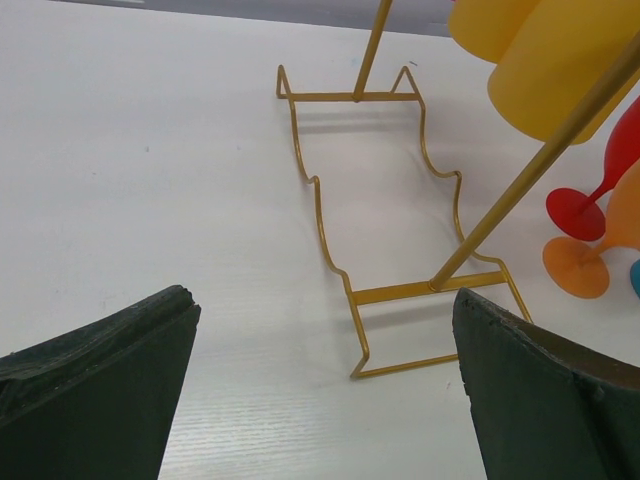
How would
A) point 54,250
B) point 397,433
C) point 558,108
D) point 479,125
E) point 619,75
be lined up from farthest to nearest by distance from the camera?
point 479,125 > point 54,250 > point 397,433 > point 558,108 > point 619,75

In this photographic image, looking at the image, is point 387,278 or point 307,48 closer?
point 387,278

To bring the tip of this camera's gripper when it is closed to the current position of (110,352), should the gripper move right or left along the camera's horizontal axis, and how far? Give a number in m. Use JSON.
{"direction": "left", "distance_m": 0.047}

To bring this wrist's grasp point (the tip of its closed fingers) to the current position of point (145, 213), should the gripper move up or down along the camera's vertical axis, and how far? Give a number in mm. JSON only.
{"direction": "up", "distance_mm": 43}

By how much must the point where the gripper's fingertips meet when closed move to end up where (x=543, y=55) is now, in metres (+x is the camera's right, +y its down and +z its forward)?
(0.136, -0.131, 0.111)

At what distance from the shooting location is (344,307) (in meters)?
0.39

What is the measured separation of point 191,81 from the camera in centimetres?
51.2

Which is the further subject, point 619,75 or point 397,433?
point 397,433

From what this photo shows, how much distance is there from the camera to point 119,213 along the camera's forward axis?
0.40 m

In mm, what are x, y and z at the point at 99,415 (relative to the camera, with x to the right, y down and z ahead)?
(-46, 37, 92)

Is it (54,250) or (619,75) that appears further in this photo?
(54,250)

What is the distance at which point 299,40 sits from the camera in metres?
0.59

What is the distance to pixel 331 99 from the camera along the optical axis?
51.4cm

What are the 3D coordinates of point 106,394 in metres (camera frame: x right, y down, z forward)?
(-0.046, 0.033, 0.094)

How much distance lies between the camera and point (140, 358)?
4.33 inches

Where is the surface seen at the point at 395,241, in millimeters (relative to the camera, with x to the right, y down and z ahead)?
(76, 2, 435)

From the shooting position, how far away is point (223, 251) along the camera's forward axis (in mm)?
400

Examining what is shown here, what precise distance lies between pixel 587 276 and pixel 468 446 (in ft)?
0.77

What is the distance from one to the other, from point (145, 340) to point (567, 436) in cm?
9.6

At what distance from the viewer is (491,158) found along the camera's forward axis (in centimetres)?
52.2

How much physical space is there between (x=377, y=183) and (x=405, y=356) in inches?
7.50

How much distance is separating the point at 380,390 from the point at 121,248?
254 millimetres

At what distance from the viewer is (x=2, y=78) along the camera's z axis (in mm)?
469

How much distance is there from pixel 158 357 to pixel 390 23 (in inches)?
26.15

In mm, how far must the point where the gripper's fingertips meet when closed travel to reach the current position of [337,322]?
238

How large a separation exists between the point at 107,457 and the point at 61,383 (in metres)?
0.03

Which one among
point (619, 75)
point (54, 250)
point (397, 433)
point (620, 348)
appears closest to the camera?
point (619, 75)
